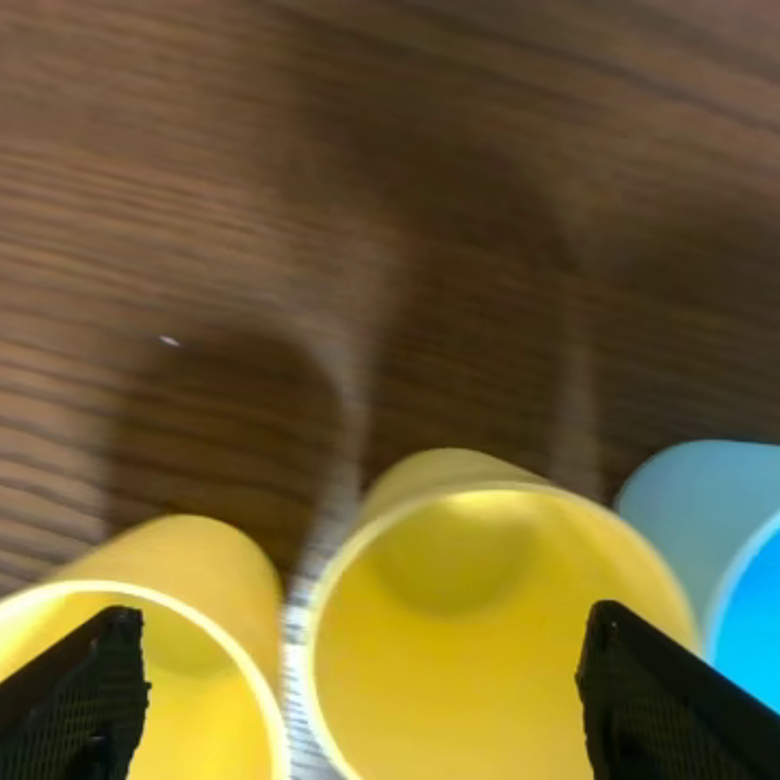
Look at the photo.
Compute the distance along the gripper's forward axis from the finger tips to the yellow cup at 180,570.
0.055 m

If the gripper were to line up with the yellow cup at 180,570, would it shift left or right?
left

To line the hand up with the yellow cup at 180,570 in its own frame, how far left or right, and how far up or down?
left 0.037 m and down 0.035 m

